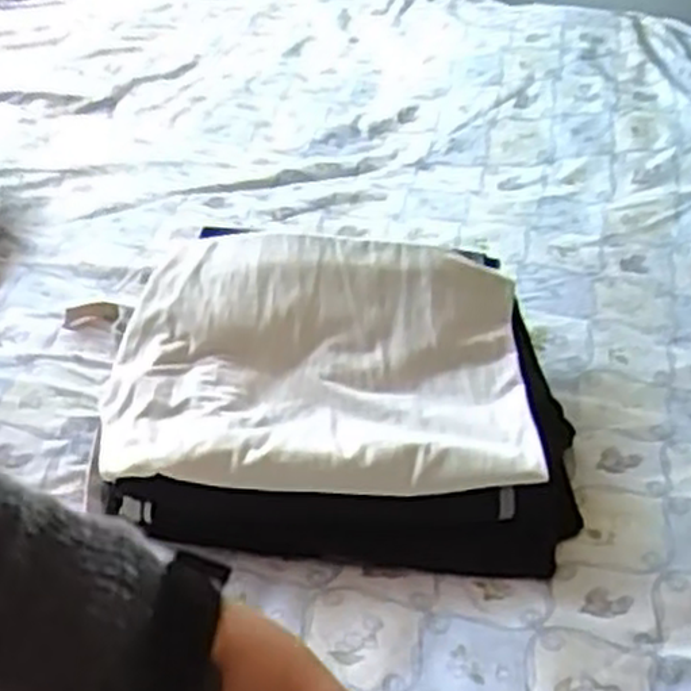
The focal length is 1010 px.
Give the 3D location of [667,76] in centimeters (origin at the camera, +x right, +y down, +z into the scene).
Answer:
(40.7, -34.1, 130.2)

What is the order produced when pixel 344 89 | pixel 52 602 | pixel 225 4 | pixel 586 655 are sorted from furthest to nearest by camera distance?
pixel 225 4 → pixel 344 89 → pixel 586 655 → pixel 52 602

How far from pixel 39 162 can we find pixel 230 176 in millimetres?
233

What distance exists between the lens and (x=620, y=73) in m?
1.288

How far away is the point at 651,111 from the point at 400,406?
673 millimetres

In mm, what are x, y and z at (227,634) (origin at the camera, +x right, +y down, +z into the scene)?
(-39, 96, 331)

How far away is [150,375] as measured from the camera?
721 mm

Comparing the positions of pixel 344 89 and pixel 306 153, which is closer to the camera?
pixel 306 153

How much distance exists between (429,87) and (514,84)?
0.374 ft

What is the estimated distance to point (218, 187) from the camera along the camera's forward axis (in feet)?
3.633

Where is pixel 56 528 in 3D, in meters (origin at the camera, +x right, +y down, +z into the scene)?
(-0.091, 0.057, 0.314)

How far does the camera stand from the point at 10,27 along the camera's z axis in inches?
58.01

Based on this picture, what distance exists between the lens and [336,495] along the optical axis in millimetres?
672

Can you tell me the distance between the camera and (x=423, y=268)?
781 millimetres

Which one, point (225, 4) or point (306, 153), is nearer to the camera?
point (306, 153)

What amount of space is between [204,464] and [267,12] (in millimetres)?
1170

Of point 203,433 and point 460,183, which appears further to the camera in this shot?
point 460,183

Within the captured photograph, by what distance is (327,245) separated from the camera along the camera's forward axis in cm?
78.4

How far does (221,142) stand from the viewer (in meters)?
1.235

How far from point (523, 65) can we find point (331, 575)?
835 mm

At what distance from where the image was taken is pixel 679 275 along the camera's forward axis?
3.329ft

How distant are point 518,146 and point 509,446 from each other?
0.616 m

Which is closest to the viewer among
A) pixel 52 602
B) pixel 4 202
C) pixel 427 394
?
pixel 52 602
